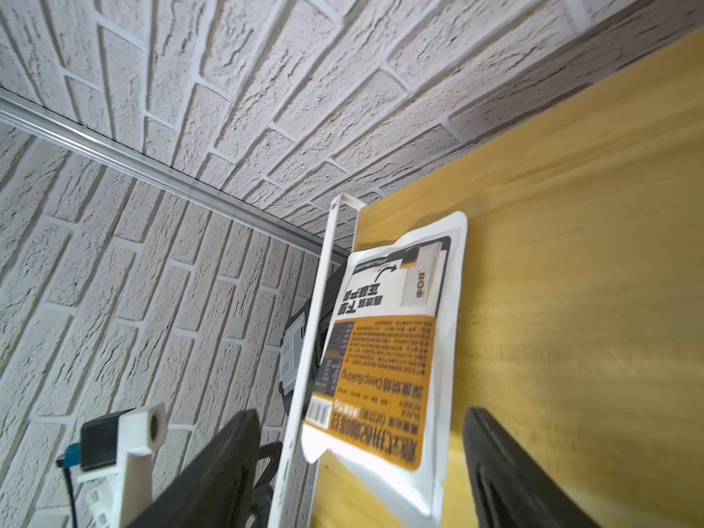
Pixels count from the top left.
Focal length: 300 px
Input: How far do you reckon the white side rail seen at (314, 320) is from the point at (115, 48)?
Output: Roughly 38.9 centimeters.
